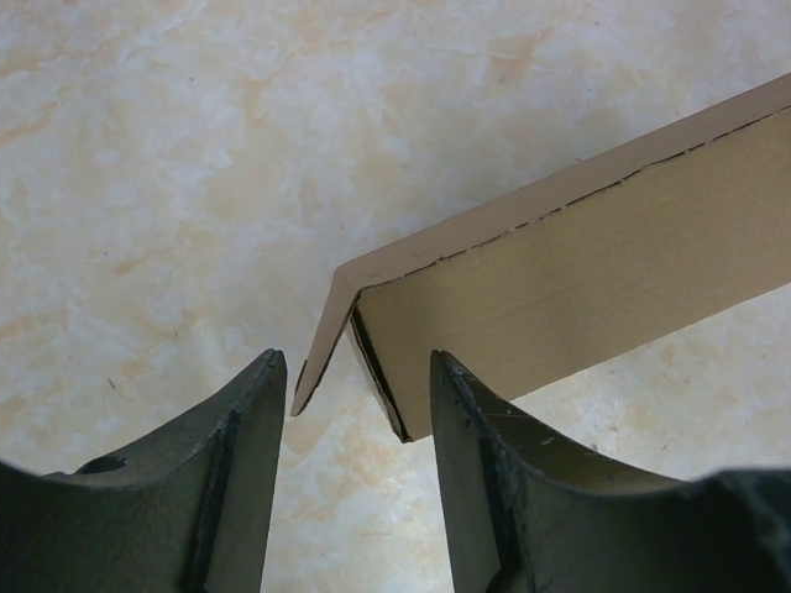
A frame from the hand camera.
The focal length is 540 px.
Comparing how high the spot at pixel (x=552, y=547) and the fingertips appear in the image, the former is lower.
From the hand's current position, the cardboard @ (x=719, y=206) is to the right.
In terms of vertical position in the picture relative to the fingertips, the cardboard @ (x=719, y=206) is further up.
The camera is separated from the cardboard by 19.1 centimetres.
